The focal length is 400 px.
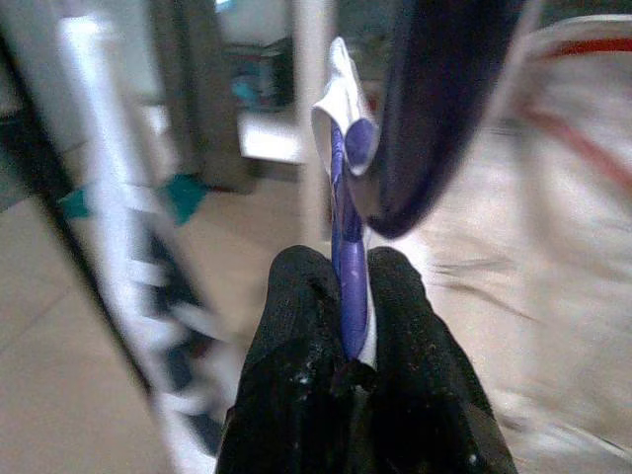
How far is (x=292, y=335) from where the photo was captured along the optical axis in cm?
6.1

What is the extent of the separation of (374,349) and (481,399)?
0.058ft

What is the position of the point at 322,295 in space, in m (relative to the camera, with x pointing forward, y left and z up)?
(0.069, -0.001, -0.011)

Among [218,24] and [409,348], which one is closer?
[409,348]

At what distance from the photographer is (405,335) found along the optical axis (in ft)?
0.209

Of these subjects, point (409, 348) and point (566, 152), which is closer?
point (409, 348)

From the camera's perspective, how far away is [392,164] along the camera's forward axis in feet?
0.227

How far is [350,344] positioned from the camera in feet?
0.213

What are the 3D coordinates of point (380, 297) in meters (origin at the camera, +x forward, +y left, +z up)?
(0.071, -0.012, -0.012)

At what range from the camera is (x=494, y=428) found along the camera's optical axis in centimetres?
5.8

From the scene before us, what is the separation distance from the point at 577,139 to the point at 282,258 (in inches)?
9.17

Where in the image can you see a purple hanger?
[345,238]

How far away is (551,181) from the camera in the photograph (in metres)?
0.259

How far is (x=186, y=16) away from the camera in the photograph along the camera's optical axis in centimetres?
104.0

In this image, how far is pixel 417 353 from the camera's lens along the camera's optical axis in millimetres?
61

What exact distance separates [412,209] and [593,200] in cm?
23.1

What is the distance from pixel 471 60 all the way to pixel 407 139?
0.015 m

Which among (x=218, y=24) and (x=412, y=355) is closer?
(x=412, y=355)
